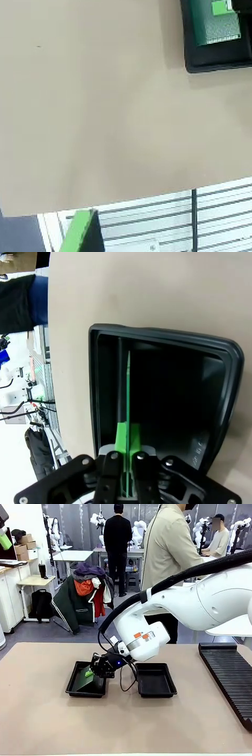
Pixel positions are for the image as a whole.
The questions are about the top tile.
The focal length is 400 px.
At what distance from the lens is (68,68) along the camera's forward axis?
642 millimetres

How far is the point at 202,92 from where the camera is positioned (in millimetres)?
650

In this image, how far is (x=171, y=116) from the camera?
0.65 m

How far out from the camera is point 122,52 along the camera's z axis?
64.1 centimetres

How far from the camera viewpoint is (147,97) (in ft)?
2.13

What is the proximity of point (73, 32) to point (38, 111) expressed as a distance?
141 millimetres

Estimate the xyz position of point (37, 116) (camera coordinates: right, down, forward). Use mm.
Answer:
(-147, -14, 647)

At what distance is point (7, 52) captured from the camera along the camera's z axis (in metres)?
0.64

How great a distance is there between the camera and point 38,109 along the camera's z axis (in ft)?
2.12

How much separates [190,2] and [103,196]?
354 millimetres

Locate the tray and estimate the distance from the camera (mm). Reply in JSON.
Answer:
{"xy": [190, 53], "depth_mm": 627}

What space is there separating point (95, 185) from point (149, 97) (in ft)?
0.57

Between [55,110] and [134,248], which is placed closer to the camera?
[55,110]

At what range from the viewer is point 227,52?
0.64m

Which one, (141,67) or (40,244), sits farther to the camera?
(40,244)

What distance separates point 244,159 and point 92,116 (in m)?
0.27

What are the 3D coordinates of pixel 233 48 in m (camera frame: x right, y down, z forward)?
(0.181, -0.131, 0.642)

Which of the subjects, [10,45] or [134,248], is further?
[134,248]
